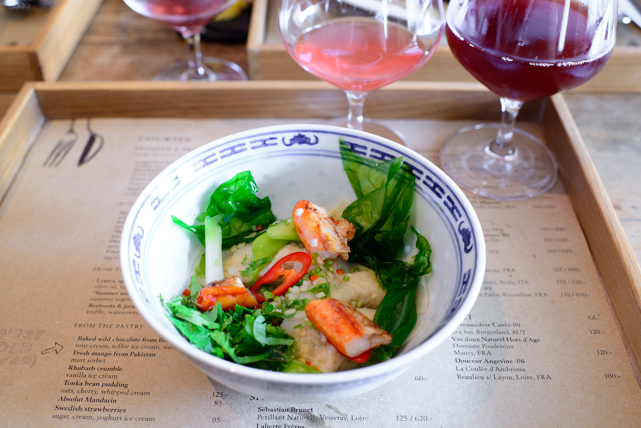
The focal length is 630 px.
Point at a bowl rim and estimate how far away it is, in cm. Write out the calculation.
Location: (314, 377)
Edges: (125, 285), (484, 272)
Size in pixels = sqrt((484 - 125)^2 + (285 - 272)^2) = 359 px
Physical size ≈ 14.3 cm
Distance from the camera = focal length * physical size / size in pixels = 630 * 14.3 / 359 = 25.1 cm
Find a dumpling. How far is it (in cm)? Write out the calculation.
Location: (314, 346)
Edges: (284, 319), (347, 369)
Size in pixels = sqrt((347 - 284)^2 + (369 - 319)^2) = 80 px
Physical size ≈ 3.6 cm
Distance from the camera = focal length * physical size / size in pixels = 630 * 3.6 / 80 = 28.4 cm
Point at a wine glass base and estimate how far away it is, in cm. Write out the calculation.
Location: (498, 168)
Edges: (440, 151), (556, 176)
Size in pixels = sqrt((556 - 440)^2 + (176 - 151)^2) = 119 px
Physical size ≈ 8.0 cm
Distance from the camera = focal length * physical size / size in pixels = 630 * 8.0 / 119 = 42.4 cm
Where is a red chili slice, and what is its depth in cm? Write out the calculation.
Location: (285, 273)
Edges: (252, 291), (311, 256)
Size in pixels = sqrt((311 - 252)^2 + (291 - 256)^2) = 69 px
Physical size ≈ 3.4 cm
Distance from the camera = focal length * physical size / size in pixels = 630 * 3.4 / 69 = 31.0 cm
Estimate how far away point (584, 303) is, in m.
0.345
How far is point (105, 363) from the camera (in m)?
0.319
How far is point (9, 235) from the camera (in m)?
0.381
